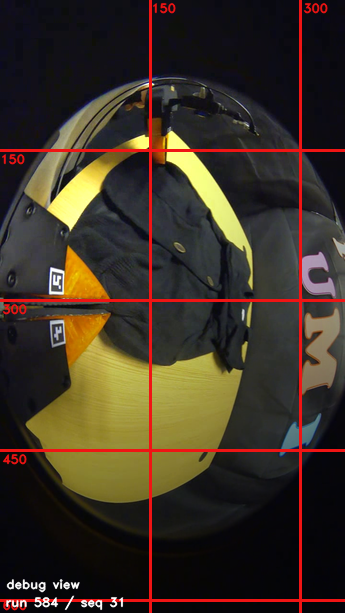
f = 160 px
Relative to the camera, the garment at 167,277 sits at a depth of 0.253 m.
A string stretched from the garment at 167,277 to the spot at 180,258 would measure 0.046 m.
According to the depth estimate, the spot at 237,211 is 0.816 m from the camera.
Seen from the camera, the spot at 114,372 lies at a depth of 0.190 m.
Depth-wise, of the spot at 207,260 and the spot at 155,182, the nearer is the spot at 155,182.
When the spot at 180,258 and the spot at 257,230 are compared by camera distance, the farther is the spot at 257,230.
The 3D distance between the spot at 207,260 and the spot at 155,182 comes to 0.211 m.
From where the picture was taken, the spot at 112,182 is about 0.181 m away.
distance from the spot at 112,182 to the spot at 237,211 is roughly 1.045 m
